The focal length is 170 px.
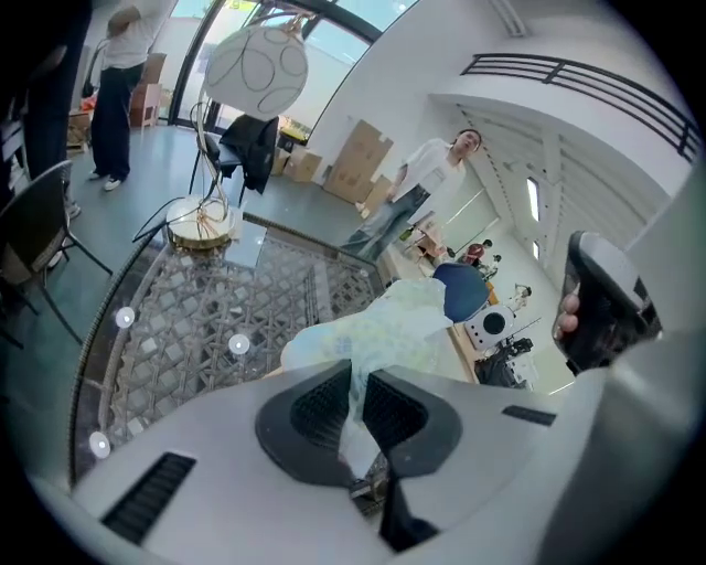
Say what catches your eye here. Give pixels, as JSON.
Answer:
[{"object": "tissue", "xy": [386, 324]}]

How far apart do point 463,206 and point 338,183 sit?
3.403 metres

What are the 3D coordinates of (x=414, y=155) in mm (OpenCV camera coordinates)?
(487, -962, 1063)

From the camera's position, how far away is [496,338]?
1.050m

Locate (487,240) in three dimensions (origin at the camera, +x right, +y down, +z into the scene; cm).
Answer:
(413.3, -120.1, 416.6)

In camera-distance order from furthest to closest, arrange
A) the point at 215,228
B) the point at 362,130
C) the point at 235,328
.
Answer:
1. the point at 362,130
2. the point at 215,228
3. the point at 235,328

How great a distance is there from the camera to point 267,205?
1.488 meters

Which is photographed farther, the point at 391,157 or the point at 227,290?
the point at 391,157

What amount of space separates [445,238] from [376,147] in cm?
342.0

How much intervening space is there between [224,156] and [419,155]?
1.442 metres

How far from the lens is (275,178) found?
1908mm

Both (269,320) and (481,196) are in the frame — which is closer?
(269,320)

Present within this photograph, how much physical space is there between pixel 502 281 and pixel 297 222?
557.3cm

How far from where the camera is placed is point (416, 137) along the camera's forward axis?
86.56 inches

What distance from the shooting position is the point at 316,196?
2.195 meters

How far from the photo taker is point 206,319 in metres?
0.211

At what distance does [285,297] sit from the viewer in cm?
32.0

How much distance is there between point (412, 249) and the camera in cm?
375.0
